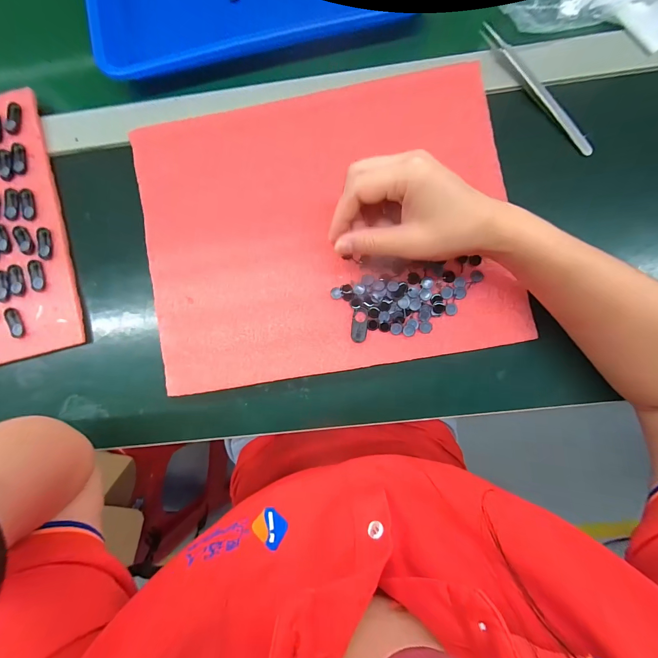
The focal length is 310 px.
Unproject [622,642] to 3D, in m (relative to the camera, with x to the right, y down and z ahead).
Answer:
(0.134, 0.143, 0.142)

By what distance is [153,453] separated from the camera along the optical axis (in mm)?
644

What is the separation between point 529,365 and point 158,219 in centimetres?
37.5

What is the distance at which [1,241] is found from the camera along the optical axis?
301 mm

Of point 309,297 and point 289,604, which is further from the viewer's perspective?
point 309,297

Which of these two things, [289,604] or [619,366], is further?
[619,366]

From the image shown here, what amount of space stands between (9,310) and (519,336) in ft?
1.587

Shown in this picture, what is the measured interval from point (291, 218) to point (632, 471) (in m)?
0.389

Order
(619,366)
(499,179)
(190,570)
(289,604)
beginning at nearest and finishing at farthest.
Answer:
(289,604) < (190,570) < (619,366) < (499,179)

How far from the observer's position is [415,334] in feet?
0.913

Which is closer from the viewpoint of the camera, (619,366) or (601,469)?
(619,366)

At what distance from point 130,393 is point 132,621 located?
0.608 ft

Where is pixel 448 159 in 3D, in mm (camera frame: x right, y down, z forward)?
(111, -157, 284)

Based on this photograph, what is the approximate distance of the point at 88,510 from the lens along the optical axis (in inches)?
8.89

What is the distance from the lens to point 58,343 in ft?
0.975

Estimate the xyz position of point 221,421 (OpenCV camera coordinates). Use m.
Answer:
(-0.103, 0.089, 0.294)

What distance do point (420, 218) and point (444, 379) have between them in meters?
0.150

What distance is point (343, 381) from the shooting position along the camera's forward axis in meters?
0.289

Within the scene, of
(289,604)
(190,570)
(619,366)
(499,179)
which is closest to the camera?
(289,604)

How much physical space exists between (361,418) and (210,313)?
17.2 centimetres

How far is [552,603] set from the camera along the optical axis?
0.160 metres

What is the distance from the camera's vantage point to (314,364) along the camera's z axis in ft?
0.921

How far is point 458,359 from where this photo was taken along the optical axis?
0.921 feet
